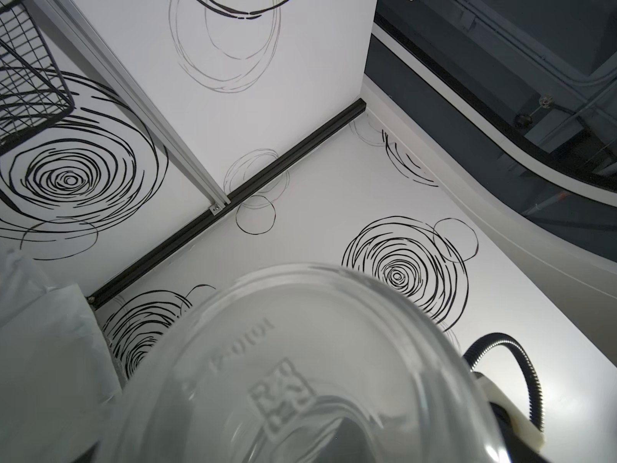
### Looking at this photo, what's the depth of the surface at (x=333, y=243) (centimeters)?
71.5 cm

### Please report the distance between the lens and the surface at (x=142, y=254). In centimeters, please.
69.0 cm

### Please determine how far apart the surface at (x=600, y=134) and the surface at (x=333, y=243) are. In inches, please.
76.8 in

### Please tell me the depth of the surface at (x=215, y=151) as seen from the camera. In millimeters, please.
594 mm

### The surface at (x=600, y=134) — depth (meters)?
1.558 m

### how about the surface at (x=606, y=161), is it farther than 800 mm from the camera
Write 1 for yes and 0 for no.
1

